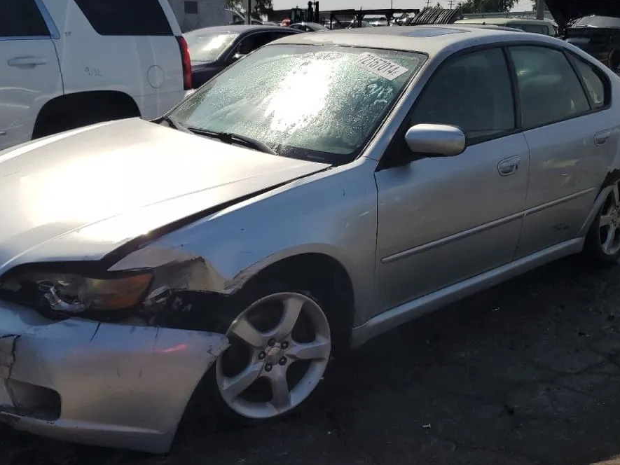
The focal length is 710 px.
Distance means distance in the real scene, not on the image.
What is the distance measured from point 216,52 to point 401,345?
6239 mm

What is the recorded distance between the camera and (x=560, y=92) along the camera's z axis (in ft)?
13.7

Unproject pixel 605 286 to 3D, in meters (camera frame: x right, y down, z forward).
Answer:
(1.87, 0.34, 4.58)

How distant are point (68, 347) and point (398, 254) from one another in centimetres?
149

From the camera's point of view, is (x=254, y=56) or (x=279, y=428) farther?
(x=254, y=56)

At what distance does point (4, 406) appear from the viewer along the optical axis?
244 cm

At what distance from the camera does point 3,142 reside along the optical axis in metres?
5.01

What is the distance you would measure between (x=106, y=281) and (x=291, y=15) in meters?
23.4

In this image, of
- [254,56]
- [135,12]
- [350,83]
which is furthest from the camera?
[135,12]

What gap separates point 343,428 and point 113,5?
13.5 feet

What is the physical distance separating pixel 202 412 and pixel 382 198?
114 cm

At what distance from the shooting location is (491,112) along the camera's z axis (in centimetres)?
372

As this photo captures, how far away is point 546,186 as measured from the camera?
3902 mm

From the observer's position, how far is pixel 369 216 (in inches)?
118

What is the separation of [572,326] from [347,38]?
2.02 metres

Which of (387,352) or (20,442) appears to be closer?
(20,442)

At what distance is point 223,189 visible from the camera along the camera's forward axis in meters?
2.73

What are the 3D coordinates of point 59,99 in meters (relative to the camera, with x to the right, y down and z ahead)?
(-1.88, -1.00, 5.26)

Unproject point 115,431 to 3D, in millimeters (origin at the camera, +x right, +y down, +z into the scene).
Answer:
(-670, 687, 2460)

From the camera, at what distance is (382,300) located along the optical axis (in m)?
3.19

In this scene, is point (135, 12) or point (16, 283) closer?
point (16, 283)

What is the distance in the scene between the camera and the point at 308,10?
22.3 meters

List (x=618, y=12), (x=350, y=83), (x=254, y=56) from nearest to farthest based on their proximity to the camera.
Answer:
(x=350, y=83) < (x=254, y=56) < (x=618, y=12)
